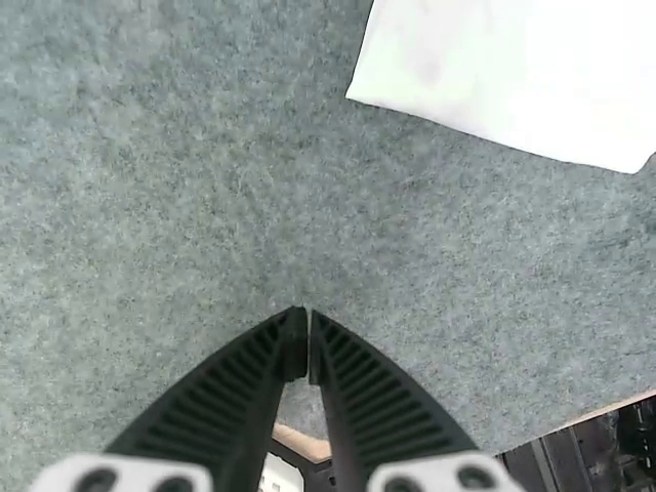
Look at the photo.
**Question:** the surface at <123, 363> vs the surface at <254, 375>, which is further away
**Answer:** The surface at <123, 363>.

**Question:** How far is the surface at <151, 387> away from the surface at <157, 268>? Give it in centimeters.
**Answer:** 7.2 centimeters.

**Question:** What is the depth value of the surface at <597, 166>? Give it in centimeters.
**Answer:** 24.0 centimeters.

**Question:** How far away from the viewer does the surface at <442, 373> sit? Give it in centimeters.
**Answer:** 26.5 centimeters.

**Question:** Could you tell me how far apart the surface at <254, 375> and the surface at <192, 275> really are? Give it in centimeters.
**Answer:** 15.2 centimeters.

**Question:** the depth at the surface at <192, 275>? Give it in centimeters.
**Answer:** 24.5 centimeters.

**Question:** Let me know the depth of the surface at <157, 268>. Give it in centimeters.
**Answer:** 24.3 centimeters.

